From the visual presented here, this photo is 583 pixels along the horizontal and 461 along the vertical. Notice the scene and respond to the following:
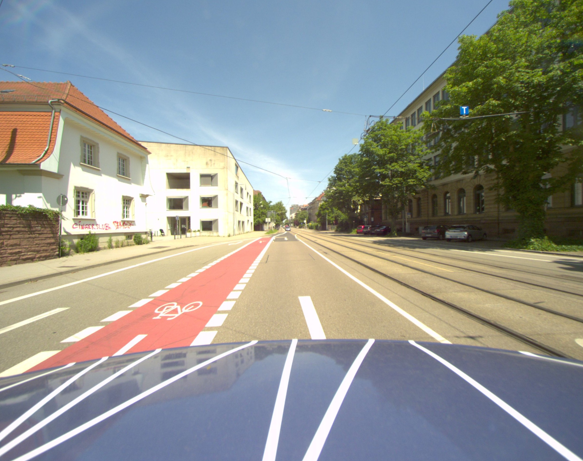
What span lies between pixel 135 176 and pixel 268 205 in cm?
5369

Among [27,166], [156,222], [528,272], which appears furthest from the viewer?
[156,222]

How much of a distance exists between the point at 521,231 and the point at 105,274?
21242 millimetres

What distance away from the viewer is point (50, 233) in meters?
11.0

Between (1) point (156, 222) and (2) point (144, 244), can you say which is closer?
(2) point (144, 244)

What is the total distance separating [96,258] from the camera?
1228 centimetres

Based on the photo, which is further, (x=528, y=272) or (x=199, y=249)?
(x=199, y=249)

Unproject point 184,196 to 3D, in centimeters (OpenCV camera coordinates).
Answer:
(-1608, -513, 3419)

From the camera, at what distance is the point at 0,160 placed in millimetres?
11189

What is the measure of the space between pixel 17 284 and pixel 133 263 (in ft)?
13.8

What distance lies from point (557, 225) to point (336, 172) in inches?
1258

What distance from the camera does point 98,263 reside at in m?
11.1

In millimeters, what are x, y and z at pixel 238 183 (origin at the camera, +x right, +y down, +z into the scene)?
(-9940, -8708, 42212)

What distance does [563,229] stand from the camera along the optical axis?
51.3ft

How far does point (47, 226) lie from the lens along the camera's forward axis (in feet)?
35.5

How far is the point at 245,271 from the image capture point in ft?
28.7

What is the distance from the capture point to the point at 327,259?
1085cm

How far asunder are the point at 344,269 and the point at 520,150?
539 inches

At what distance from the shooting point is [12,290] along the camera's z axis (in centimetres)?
690

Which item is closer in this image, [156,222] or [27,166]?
[27,166]

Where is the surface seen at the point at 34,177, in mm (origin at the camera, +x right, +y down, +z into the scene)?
(-12613, -2591, 11305)

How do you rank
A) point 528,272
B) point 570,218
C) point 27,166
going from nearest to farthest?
point 528,272
point 27,166
point 570,218

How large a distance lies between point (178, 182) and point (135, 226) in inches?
846
